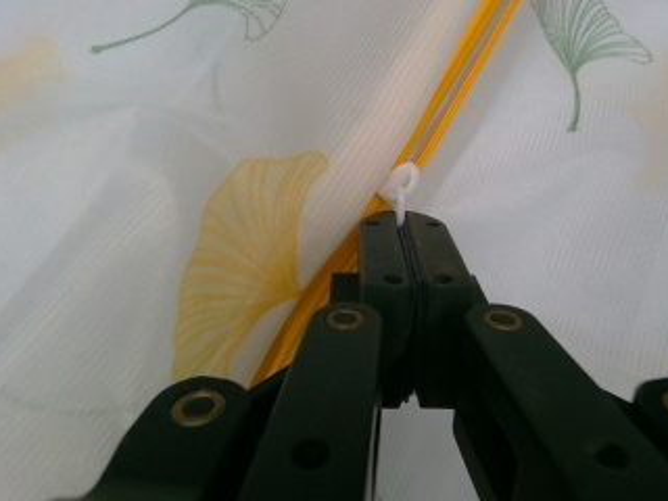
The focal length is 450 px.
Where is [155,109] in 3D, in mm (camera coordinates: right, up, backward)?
(-50, 40, -132)

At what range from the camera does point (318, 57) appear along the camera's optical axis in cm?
13.5

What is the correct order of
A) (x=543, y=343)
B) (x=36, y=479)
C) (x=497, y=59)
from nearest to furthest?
(x=543, y=343)
(x=36, y=479)
(x=497, y=59)

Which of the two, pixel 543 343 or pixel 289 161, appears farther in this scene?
pixel 289 161

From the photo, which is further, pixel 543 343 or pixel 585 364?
pixel 585 364

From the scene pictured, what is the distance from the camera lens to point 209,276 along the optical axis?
0.120m

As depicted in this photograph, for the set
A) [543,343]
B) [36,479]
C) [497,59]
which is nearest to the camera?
[543,343]

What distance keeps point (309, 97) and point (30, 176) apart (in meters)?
0.078

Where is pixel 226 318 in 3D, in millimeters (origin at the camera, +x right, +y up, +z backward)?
(-27, -17, -118)

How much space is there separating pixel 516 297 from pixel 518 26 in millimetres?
89

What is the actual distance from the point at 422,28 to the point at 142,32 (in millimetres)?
84

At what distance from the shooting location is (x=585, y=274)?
0.414ft

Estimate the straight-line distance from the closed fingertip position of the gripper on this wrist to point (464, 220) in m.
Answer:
0.029

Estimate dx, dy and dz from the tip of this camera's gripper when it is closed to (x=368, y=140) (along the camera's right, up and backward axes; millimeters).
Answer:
(-8, 33, -17)

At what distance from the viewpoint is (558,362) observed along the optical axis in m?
0.058

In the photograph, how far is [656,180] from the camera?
13.5cm

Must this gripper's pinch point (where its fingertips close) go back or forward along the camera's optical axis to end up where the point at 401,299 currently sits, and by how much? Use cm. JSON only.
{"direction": "back", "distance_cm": 3.4}

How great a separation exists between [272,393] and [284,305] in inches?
1.93

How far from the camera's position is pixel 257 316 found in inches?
4.46

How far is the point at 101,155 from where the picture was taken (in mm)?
129

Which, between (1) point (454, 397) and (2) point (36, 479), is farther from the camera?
(2) point (36, 479)

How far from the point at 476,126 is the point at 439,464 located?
0.096 m

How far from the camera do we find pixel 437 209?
12.6cm

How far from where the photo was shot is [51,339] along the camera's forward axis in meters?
0.115

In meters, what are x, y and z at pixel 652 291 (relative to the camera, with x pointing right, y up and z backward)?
(0.095, -0.012, -0.127)

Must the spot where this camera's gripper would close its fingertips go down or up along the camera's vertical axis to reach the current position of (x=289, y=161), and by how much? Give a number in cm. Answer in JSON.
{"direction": "up", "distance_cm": 2.7}

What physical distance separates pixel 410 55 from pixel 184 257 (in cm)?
8.7
